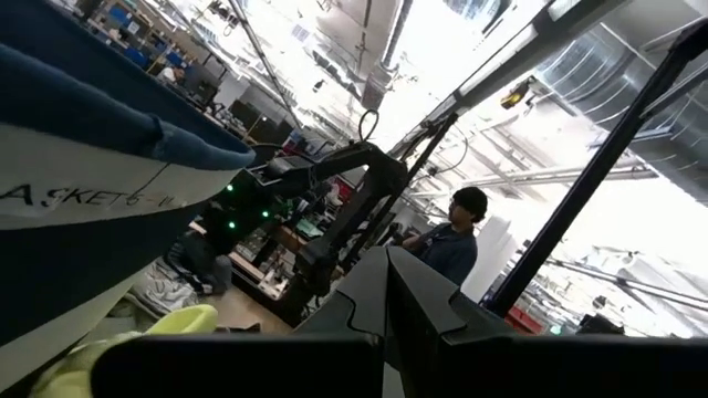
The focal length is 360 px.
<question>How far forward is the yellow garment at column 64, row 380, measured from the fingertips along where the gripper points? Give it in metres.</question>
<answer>Estimated 0.077 m.</answer>
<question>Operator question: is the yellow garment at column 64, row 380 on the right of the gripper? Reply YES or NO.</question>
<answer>NO</answer>
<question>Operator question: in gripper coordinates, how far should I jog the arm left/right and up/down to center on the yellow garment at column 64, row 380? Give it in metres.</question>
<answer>It's 0.197 m to the left and 0.129 m down.</answer>
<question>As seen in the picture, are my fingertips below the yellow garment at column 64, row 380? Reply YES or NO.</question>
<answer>NO.</answer>
